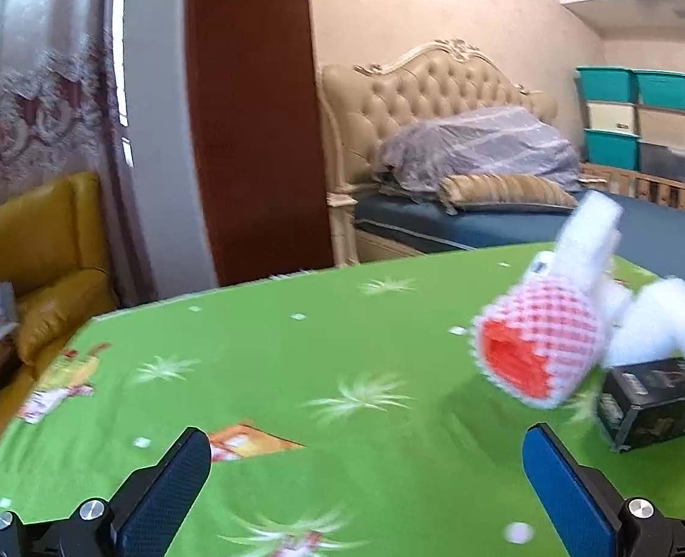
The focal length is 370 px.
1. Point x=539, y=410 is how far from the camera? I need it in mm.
Approx. 209 mm.
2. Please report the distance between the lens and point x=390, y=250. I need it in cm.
Approx. 174.2 cm.
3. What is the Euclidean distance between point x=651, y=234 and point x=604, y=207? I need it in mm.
Approx. 1262 mm.
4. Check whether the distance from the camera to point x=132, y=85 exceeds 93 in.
No.
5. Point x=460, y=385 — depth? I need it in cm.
Approx. 24.8 cm.
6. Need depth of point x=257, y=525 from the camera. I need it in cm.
Approx. 16.0 cm.
